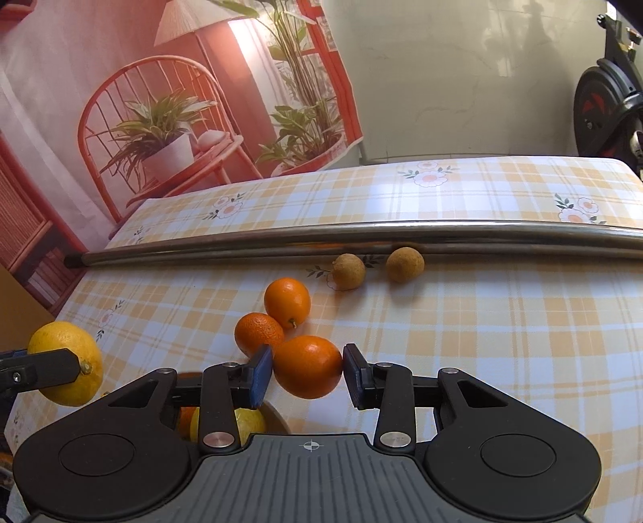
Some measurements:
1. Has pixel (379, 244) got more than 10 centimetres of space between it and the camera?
Yes.
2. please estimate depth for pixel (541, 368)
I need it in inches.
Around 5.6 inches.
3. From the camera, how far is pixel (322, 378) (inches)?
Around 4.9 inches.
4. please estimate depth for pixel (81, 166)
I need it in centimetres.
Around 52.0 centimetres.
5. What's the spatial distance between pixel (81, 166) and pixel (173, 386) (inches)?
Around 28.7 inches.
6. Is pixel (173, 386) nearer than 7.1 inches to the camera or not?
Yes.
